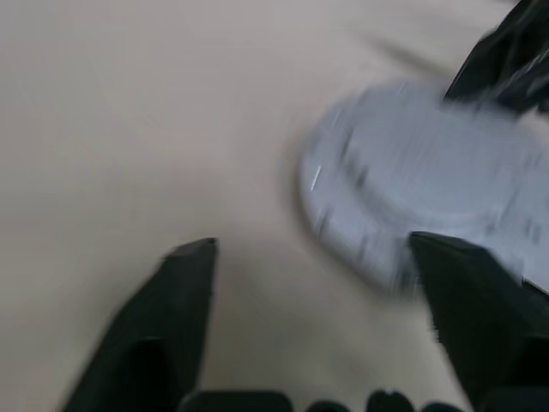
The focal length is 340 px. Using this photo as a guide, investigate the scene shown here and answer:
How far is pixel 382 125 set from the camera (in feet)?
0.463

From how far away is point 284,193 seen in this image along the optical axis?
13.7 centimetres

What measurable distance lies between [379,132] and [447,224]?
0.157 feet

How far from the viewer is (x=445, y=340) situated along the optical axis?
0.262 feet

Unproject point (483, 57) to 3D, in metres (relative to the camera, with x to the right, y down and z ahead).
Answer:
(0.089, -0.065, 0.143)

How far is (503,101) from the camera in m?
0.152

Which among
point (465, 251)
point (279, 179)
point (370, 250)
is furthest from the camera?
point (279, 179)

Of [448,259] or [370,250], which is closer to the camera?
[448,259]

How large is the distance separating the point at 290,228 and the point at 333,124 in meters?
0.049

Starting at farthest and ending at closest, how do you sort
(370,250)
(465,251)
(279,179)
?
1. (279,179)
2. (370,250)
3. (465,251)

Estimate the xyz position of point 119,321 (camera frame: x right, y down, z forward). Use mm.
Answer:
(-30, 22, 66)

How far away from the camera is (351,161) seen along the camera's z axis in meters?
0.130

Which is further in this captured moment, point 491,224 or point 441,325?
point 491,224

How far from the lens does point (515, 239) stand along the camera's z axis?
0.118m

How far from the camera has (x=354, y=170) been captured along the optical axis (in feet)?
0.419

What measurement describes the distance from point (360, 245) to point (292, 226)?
0.027 meters

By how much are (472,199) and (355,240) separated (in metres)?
0.047

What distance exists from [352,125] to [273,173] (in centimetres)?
3.8

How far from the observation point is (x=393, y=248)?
11.3 centimetres

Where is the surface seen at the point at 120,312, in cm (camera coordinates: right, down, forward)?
(-3.1, 2.1, 6.8)

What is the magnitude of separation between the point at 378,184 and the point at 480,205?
37 millimetres

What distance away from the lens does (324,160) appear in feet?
0.430

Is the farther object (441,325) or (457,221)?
(457,221)
